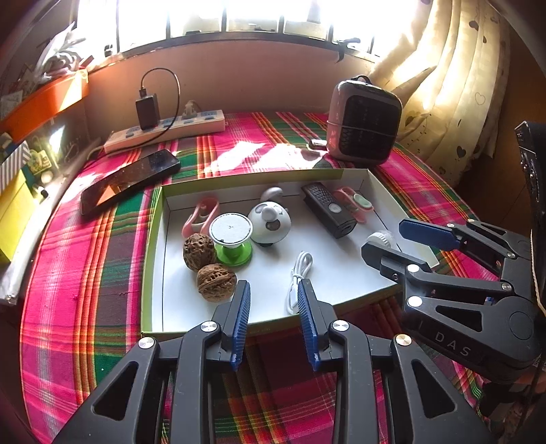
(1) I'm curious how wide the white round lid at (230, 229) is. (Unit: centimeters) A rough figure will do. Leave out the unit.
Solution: 3
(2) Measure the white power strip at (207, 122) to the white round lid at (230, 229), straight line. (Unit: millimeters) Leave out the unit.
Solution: 281
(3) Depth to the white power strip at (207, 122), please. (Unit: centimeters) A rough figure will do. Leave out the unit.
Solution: 34
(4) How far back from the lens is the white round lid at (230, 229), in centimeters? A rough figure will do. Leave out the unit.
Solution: 16
